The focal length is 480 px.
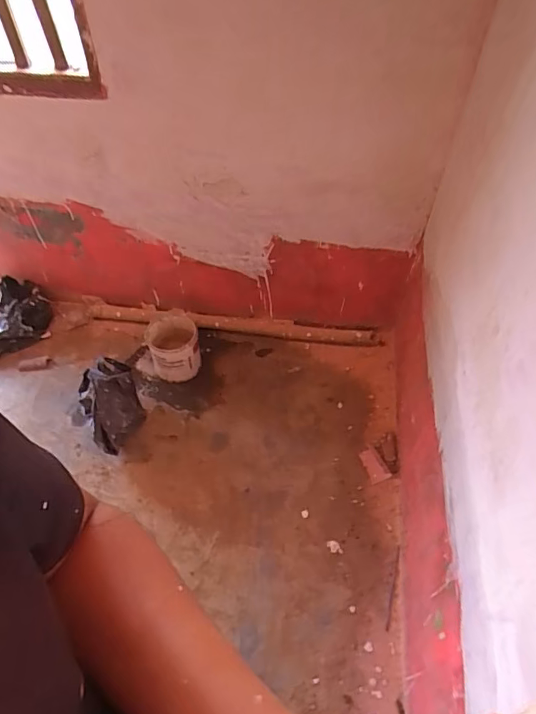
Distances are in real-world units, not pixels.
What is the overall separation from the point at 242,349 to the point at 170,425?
0.392 metres

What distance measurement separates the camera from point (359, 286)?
173.9 centimetres

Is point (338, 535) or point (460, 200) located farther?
point (338, 535)

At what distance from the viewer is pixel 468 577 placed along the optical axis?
2.858 feet

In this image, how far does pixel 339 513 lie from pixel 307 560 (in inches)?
6.80

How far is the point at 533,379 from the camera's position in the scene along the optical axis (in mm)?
693

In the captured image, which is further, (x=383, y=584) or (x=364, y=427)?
(x=364, y=427)

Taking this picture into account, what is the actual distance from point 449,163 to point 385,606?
1.212m

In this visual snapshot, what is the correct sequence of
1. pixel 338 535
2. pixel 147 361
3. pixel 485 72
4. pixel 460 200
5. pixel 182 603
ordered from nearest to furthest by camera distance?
1. pixel 182 603
2. pixel 485 72
3. pixel 460 200
4. pixel 338 535
5. pixel 147 361

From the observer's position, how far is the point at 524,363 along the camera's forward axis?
2.366ft

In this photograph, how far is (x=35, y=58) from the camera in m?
1.243

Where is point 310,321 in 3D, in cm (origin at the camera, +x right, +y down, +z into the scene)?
(16.6, -13.7, 186.3)

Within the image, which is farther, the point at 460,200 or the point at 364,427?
the point at 364,427

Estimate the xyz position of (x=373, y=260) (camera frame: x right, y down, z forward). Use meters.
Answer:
(0.365, -0.333, 1.651)

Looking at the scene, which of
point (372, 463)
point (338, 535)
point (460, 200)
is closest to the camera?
point (460, 200)

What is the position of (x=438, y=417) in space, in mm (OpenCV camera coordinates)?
(411, 146, 1151)

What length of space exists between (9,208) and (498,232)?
1.496 meters

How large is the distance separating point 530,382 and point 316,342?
1.169 m

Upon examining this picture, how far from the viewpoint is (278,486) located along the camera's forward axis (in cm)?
151.1

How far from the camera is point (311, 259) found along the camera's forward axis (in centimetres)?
165.5

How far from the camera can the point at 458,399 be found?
1.029m

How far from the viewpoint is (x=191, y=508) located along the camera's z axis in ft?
4.820

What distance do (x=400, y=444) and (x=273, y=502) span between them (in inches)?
17.22
